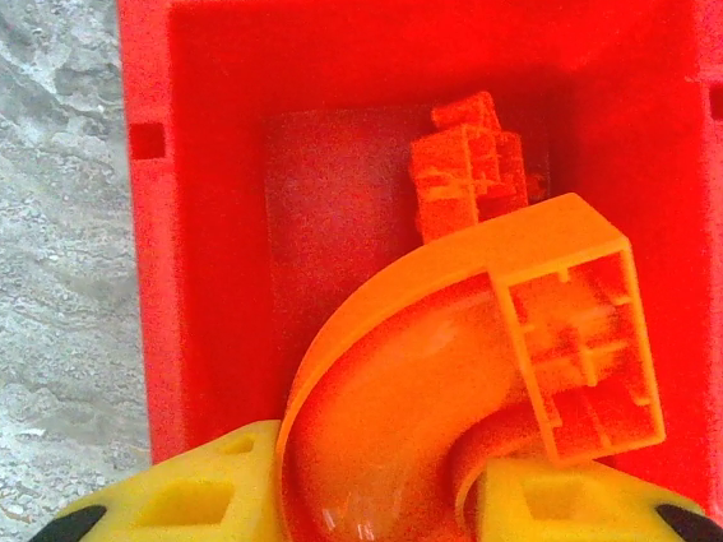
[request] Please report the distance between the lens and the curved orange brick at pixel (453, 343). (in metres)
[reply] 0.070 metres.
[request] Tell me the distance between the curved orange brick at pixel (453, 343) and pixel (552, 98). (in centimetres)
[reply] 12.3 centimetres.
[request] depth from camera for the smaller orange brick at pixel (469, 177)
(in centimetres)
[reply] 13.8 centimetres.
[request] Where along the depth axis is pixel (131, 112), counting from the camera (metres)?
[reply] 0.096 metres.
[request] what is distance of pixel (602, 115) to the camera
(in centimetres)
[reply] 13.4 centimetres.
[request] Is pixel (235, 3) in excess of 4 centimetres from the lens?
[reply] Yes.
